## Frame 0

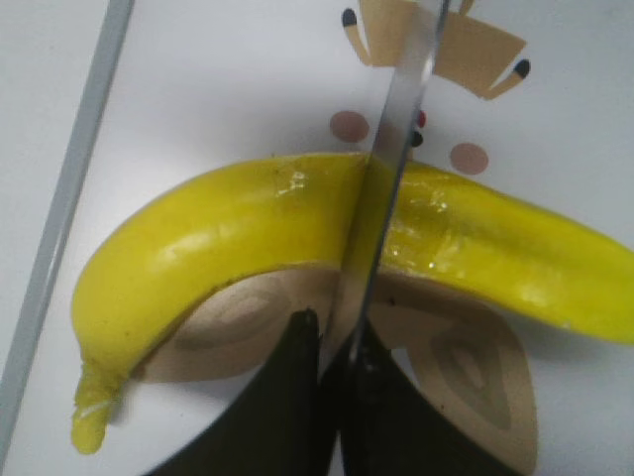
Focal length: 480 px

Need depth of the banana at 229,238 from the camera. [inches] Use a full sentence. From the lens, the banana at 229,238 is about 4.6 in away.
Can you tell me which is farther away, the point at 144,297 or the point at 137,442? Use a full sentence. Of the two, the point at 144,297 and the point at 137,442, the farther is the point at 137,442.
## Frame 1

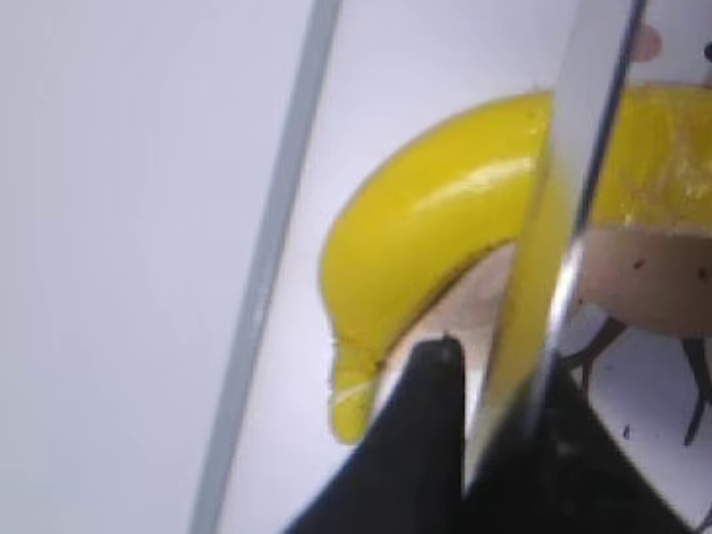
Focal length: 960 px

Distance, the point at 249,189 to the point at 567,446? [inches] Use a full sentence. The distance of the point at 249,189 from the point at 567,446 is about 7.8 in.
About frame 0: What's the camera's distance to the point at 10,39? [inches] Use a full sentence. The estimated depth of the point at 10,39 from the camera is 5.7 in.
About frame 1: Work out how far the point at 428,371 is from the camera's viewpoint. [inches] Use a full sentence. The distance between the lens and the point at 428,371 is 4.3 in.
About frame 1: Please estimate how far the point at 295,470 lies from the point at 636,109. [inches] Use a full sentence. The point at 295,470 and the point at 636,109 sit about 5.4 in from each other.
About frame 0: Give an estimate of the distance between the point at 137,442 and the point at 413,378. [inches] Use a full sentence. Measured in 3D, the distance from the point at 137,442 to the point at 413,378 is 3.4 in.
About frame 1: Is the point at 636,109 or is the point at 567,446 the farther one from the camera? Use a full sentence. Between the point at 636,109 and the point at 567,446, the greater distance from the camera belongs to the point at 636,109.
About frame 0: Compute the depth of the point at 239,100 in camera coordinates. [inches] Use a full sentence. The camera's distance to the point at 239,100 comes out to 5.8 in.
